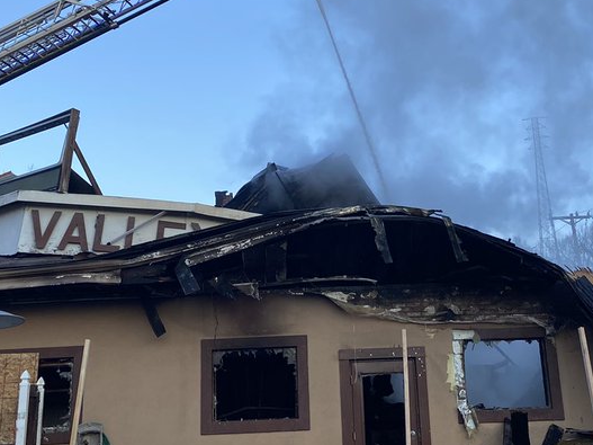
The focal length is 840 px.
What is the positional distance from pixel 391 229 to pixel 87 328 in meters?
3.87

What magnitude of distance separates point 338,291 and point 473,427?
2267 millimetres

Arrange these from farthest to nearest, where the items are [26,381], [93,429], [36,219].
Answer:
[36,219]
[93,429]
[26,381]

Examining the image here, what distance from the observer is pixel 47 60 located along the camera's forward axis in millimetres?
16896

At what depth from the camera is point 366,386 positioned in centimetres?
1096

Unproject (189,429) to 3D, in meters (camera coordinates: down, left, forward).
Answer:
(2.39, 1.24, 10.29)

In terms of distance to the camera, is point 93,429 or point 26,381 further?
point 93,429

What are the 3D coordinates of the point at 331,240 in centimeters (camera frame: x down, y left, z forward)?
(21, -45, 1070)

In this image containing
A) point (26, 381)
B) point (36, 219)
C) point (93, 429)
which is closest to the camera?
point (26, 381)

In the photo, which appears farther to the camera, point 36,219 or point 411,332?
point 36,219

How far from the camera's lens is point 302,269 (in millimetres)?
10937

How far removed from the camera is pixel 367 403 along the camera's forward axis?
11.0m

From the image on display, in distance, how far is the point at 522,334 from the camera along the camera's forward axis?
10.7 m

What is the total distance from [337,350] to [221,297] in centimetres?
156

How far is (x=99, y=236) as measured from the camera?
42.1ft

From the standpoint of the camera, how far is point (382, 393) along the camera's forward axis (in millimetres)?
11155

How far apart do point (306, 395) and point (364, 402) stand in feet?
2.43

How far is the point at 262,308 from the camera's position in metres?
10.5

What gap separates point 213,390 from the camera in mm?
10399

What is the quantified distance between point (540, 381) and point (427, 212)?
4.51 meters

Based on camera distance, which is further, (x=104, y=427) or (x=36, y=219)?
(x=36, y=219)

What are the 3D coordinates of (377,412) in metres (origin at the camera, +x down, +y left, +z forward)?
(2.38, -1.04, 11.05)

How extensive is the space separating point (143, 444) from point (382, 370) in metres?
2.93
